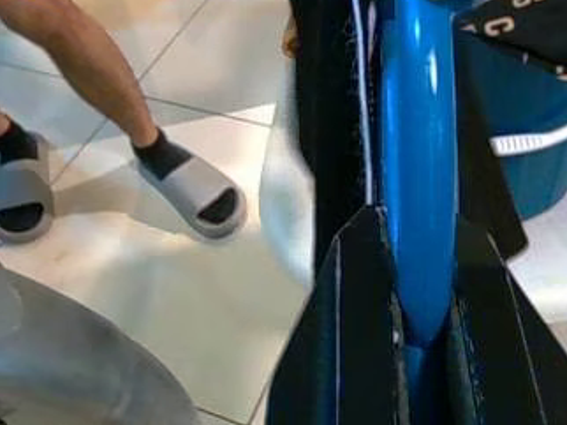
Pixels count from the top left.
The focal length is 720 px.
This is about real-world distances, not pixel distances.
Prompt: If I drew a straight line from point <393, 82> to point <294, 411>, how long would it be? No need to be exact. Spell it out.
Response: four centimetres

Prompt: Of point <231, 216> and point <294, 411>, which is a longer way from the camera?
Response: point <231, 216>

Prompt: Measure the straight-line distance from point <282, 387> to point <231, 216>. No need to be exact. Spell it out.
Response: one hundred thirteen centimetres

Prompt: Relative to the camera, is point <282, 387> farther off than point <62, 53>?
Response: no

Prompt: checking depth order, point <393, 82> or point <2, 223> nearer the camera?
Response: point <393, 82>

